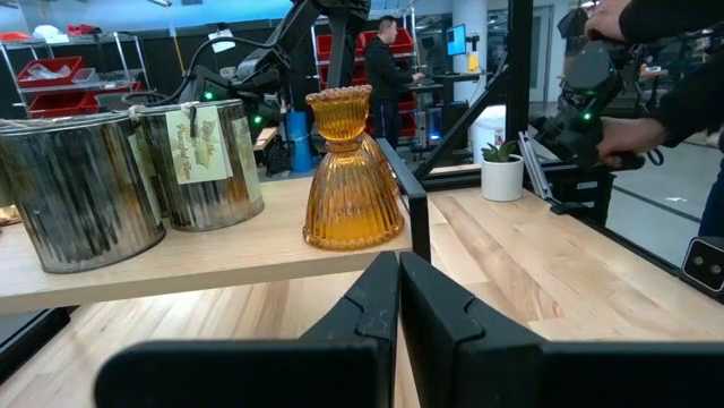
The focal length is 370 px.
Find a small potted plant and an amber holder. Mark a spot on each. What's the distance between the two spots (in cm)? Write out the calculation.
Small potted plant: pixel (501, 166), depth ≈ 66.8 cm
Amber holder: pixel (355, 220), depth ≈ 22.3 cm
Offset in the image plane ≈ 26.9 cm
Depth offset = 66.8 - 22.3 = 44.5 cm
Straight-line distance = sqrt(offset in the image plane^2 + depth offset^2) = sqrt(26.9^2 + 44.5^2) = 52.0 cm
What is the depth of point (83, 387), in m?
0.35
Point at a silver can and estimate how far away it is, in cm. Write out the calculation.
Location: (82, 192)
Edge pixels: (57, 120), (103, 266)
Span in the image = sqrt((103 - 57)^2 + (266 - 120)^2) = 153 px
Real span ≈ 9.1 cm
Distance = focal length * real span / span in the image = 370 * 9.1 / 153 = 22.0 cm
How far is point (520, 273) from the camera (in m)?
0.45
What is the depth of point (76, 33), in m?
3.01
